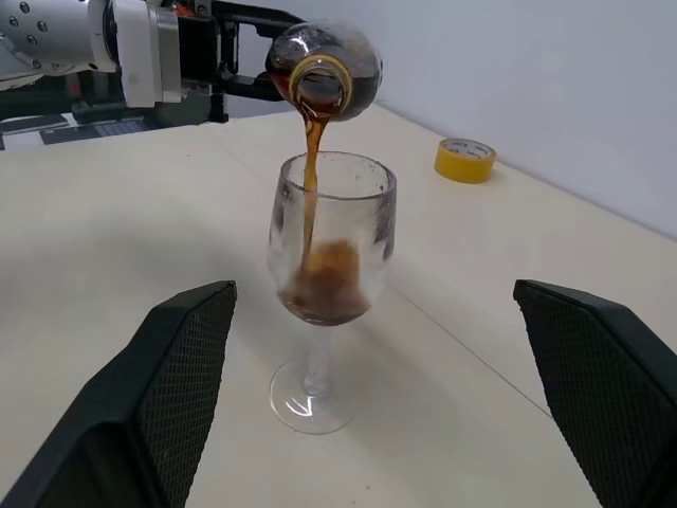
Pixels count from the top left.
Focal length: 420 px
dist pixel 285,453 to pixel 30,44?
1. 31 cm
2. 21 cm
1.
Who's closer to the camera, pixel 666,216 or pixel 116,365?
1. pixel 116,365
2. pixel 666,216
1.
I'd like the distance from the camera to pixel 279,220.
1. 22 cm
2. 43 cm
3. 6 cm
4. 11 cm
1.
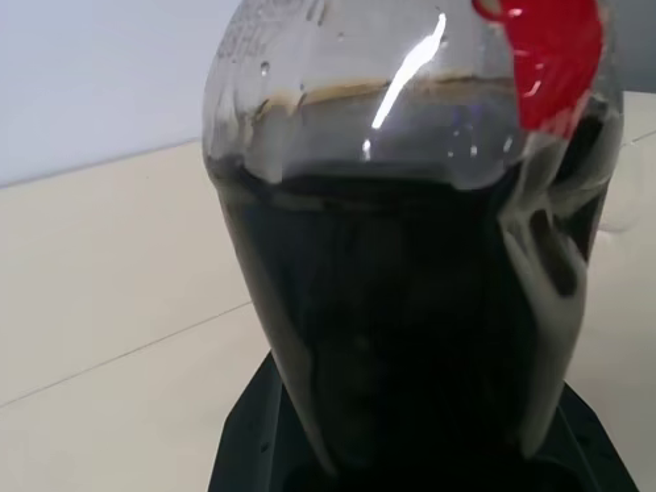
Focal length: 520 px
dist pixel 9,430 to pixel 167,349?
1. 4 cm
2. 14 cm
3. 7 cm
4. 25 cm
3.
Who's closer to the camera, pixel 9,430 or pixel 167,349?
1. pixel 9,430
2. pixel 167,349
1.
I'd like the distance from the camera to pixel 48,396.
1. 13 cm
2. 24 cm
2.
